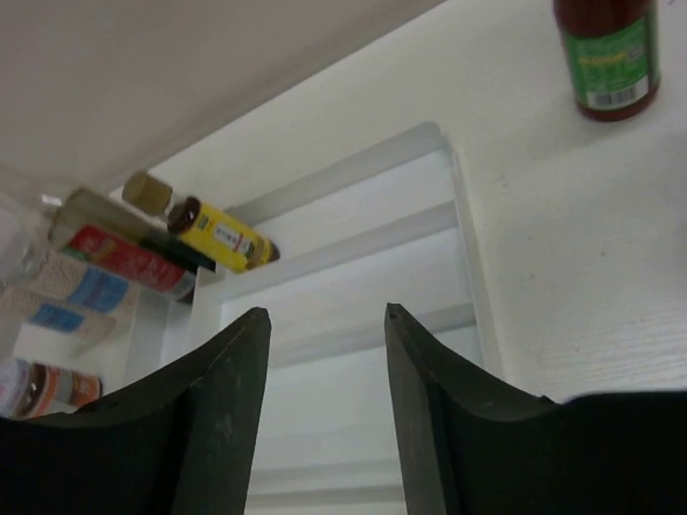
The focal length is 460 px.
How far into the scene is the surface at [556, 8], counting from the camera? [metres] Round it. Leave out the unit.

0.27

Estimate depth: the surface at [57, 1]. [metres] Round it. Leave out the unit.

0.50

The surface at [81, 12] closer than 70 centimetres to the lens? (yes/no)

Yes

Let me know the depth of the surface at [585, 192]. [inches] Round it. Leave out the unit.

12

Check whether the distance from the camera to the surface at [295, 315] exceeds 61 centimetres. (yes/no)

No

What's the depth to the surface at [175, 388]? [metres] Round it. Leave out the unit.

0.08

